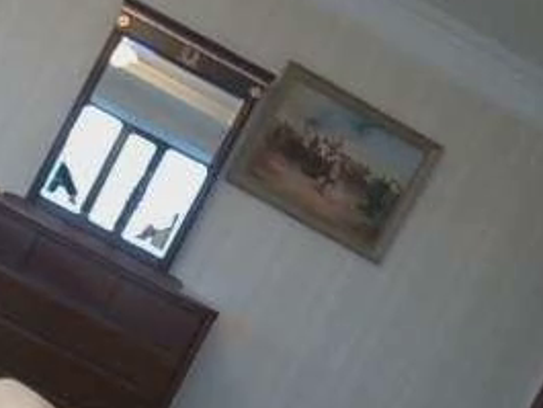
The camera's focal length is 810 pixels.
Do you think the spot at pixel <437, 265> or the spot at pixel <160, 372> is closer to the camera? the spot at pixel <160, 372>
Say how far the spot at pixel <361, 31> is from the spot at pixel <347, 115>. approximately 1.3 feet
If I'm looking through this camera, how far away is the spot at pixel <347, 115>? approximately 12.5 feet
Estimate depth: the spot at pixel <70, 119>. approximately 11.7 feet
